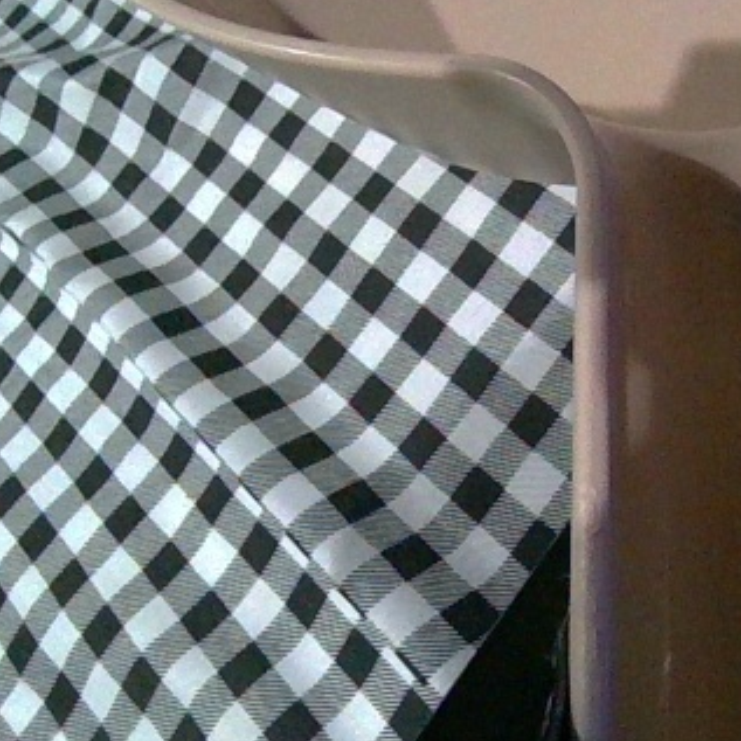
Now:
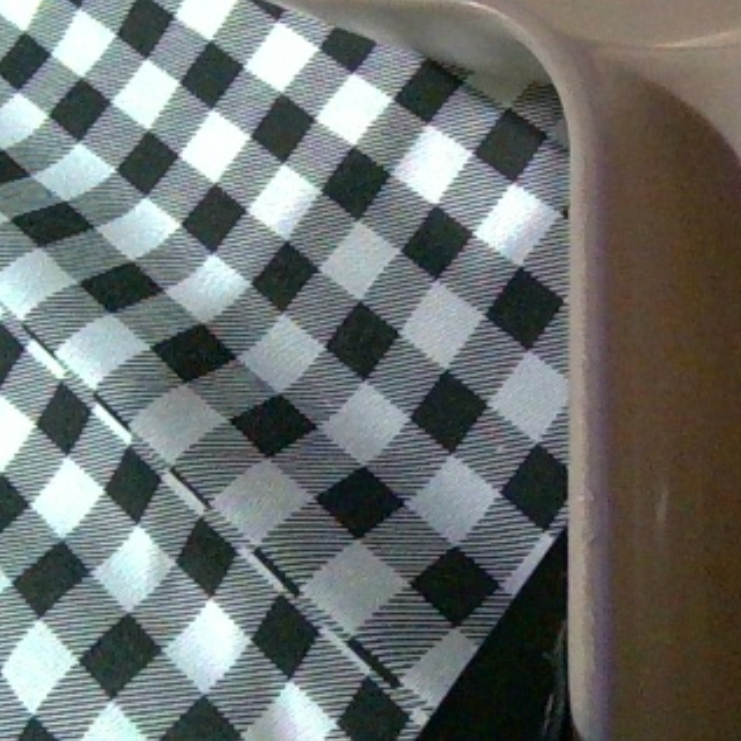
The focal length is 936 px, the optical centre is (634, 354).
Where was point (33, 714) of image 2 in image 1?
[187, 708]
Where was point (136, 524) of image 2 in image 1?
[259, 576]
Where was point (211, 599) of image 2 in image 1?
[308, 631]
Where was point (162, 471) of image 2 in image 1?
[280, 535]
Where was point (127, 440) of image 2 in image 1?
[257, 514]
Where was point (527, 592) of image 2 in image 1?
on the gripper
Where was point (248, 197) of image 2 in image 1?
[351, 341]
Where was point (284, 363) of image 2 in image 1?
[369, 461]
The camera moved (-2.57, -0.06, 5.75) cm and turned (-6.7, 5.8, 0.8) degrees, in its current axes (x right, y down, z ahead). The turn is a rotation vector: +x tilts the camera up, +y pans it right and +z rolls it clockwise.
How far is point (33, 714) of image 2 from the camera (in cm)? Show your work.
Match in image 1: (187, 708)
Lens distortion: too large to triangulate
Depth by eye ~ 15.7 cm
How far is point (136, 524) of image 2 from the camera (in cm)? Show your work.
Match in image 1: (259, 576)
Lens distortion: small
Corrected for the turn = (259, 576) rotated by (6.7, -5.8, -0.8) degrees = (156, 477)
Parallax in y = 477 - 524 = -47 px
Pixels from centre = 477 - 354 = 123 px
Depth = (focal length * move down - pixels from centre * move ahead) / parallax = (936 * (-0.06) - 123 * 5.75) / (-47) = (-56.16 - 707.25) / (-47) = -763.41 / (-47) = 16.2 cm
